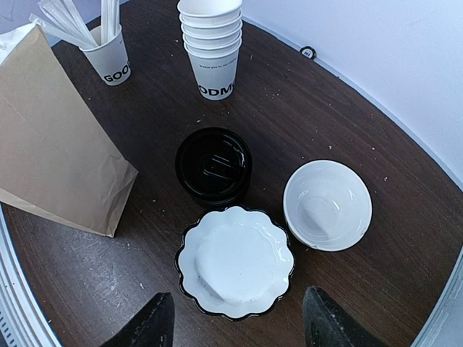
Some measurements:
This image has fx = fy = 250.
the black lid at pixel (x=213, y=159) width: 0.087 meters
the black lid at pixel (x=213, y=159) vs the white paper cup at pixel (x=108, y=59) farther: The white paper cup
